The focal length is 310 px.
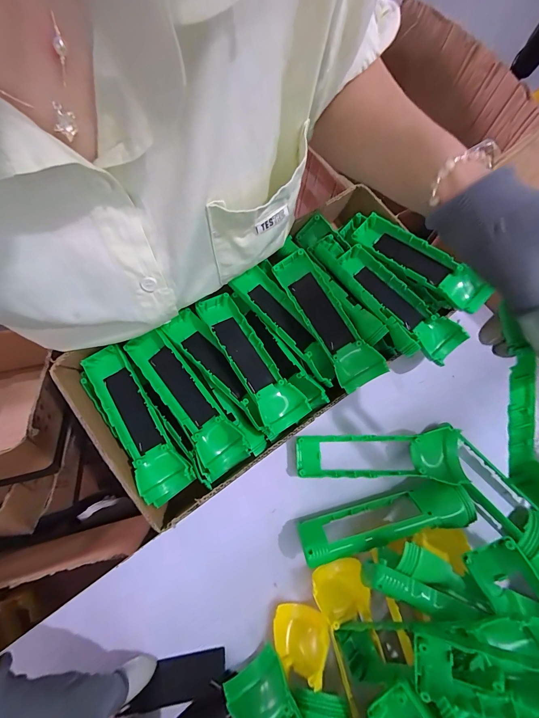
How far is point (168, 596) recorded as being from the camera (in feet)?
0.978

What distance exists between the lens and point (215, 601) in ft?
0.975

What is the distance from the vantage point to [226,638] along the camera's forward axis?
0.286 meters

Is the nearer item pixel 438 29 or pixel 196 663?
pixel 196 663

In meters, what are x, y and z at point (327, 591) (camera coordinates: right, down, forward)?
(0.054, 0.217, 0.288)

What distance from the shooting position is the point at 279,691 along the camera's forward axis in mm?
242

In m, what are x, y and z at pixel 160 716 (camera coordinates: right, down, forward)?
(-0.091, 0.296, 0.255)

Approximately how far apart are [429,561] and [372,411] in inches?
5.85

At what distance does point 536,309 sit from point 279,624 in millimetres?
324

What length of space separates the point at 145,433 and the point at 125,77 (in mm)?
292

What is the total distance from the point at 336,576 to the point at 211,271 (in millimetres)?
306

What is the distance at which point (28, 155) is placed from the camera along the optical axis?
0.136 m

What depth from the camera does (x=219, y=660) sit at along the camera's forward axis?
275 mm

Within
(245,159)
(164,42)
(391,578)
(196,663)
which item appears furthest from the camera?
(196,663)

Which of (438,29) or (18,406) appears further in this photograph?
(438,29)

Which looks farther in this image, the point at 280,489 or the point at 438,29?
the point at 438,29

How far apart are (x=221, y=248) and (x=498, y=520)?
376 mm

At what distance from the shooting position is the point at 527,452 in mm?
241

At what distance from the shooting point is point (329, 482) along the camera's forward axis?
1.093ft

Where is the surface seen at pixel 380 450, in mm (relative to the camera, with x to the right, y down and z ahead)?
(123, 101, 342)

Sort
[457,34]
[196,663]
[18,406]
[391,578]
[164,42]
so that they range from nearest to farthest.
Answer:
[164,42], [391,578], [196,663], [18,406], [457,34]

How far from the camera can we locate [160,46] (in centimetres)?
12.7

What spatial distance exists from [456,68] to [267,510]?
1.052 m
